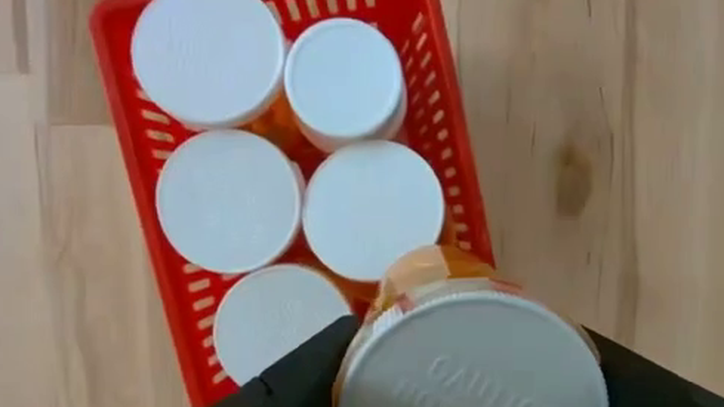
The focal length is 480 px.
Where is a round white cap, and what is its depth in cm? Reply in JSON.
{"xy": [373, 215], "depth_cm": 14.9}
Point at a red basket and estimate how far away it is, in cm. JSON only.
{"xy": [188, 308], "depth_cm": 16.5}
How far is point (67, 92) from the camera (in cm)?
20.8
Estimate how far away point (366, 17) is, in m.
0.178
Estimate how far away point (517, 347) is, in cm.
7.4
